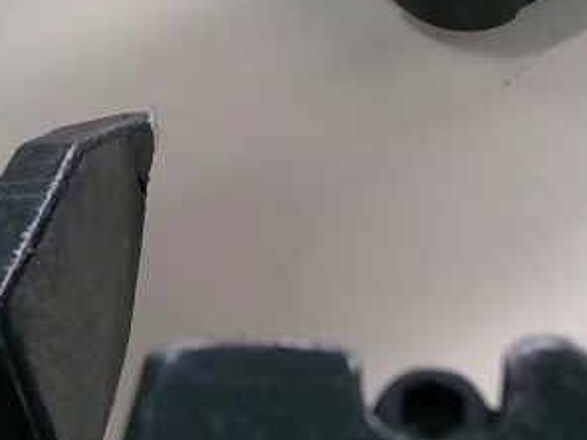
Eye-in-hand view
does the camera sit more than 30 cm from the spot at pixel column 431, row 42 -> no
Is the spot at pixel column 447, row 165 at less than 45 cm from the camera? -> yes
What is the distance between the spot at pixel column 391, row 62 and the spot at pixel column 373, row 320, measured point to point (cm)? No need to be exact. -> About 8 cm.
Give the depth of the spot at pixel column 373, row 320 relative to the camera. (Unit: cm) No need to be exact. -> Somewhere near 19 cm.
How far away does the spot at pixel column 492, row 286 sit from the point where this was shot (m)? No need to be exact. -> 0.20 m.
